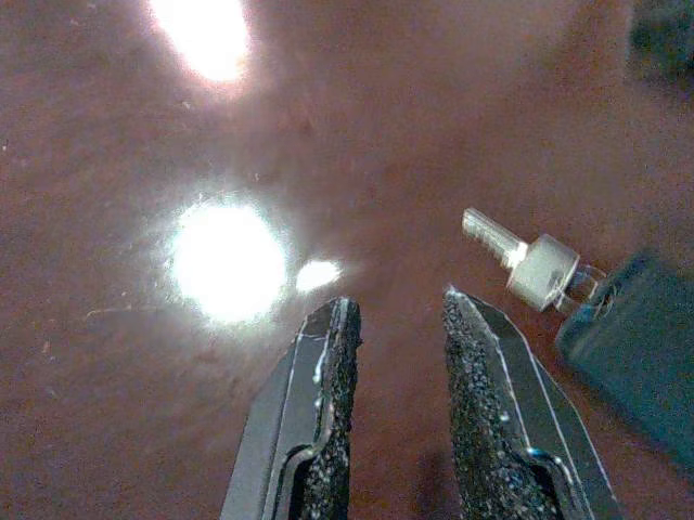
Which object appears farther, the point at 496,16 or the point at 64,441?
the point at 496,16

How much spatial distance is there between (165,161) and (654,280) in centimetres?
22.6

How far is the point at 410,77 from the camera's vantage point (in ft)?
0.77

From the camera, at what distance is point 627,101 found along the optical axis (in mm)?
213

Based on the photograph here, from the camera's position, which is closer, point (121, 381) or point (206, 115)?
point (121, 381)

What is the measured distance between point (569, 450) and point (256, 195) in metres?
0.17

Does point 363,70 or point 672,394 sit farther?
point 363,70

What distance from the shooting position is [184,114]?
234 millimetres

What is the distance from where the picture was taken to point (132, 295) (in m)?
0.19

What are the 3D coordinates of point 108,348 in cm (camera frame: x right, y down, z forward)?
(-9.9, 3.8, 18.0)

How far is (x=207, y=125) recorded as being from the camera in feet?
0.76

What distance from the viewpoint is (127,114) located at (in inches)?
9.37

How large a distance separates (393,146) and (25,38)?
24.4 centimetres

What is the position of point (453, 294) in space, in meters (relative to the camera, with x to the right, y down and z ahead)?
(0.025, 0.009, 0.108)

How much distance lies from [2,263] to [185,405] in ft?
0.38

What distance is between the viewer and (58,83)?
252 millimetres

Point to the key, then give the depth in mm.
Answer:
(518, 258), 182 mm

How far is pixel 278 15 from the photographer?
26.3cm
